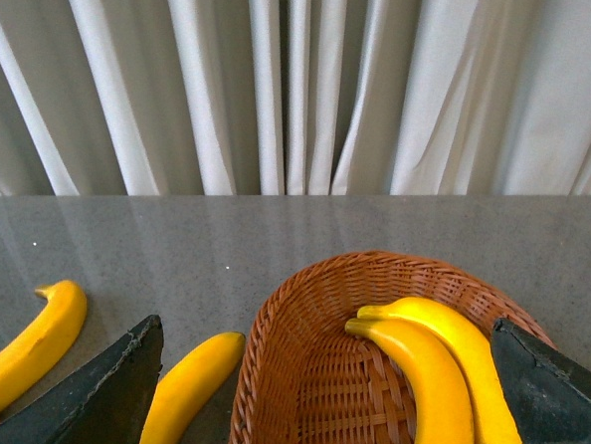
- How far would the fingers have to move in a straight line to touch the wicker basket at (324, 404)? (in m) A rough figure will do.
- About 0.25 meters straight-line.
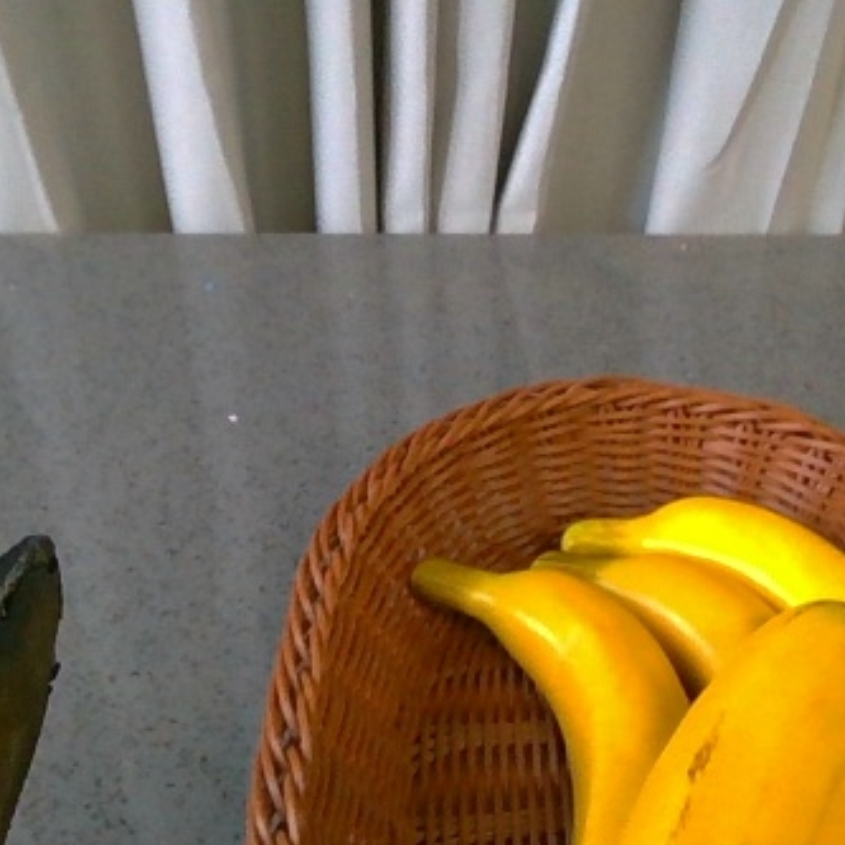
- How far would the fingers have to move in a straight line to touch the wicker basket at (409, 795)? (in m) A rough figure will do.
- About 0.25 meters straight-line.
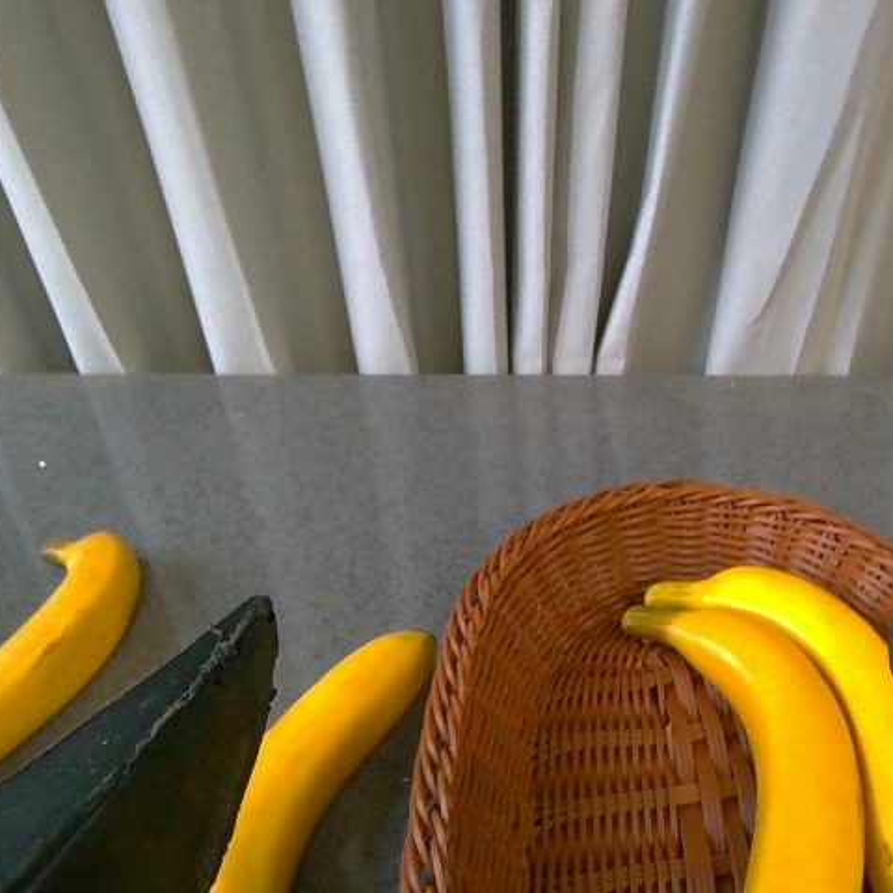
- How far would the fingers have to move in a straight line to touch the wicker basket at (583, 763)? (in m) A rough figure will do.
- About 0.25 meters straight-line.
